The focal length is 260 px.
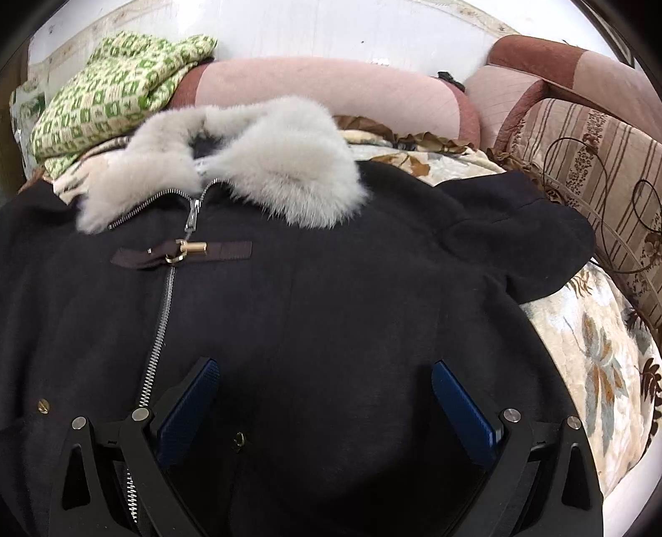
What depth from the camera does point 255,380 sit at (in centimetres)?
11.2

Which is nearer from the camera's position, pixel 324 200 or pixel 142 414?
pixel 142 414

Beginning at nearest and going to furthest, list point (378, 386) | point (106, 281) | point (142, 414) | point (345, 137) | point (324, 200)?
point (142, 414), point (378, 386), point (106, 281), point (324, 200), point (345, 137)

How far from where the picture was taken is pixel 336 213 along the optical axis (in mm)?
225

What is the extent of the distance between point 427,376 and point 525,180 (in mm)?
279

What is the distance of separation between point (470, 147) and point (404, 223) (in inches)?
19.81

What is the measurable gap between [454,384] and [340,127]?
1.655 ft

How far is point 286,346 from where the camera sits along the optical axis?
0.416 ft

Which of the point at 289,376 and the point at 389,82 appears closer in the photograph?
the point at 289,376

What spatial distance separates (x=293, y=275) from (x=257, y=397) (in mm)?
87

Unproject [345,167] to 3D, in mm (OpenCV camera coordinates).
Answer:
(15, -101, 244)

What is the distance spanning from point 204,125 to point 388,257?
1.107 ft

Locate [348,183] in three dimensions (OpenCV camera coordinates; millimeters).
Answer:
(17, -82, 238)

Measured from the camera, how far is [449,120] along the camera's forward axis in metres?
0.509

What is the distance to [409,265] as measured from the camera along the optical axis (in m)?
0.174

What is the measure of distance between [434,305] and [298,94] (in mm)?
510

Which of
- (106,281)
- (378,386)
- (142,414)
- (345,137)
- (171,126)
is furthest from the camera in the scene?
(345,137)

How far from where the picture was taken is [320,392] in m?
0.106

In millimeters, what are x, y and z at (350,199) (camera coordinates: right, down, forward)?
(19, -65, 235)

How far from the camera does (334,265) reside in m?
0.178

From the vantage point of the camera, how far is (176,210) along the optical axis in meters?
0.218

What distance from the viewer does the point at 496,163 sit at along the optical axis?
54.3 cm
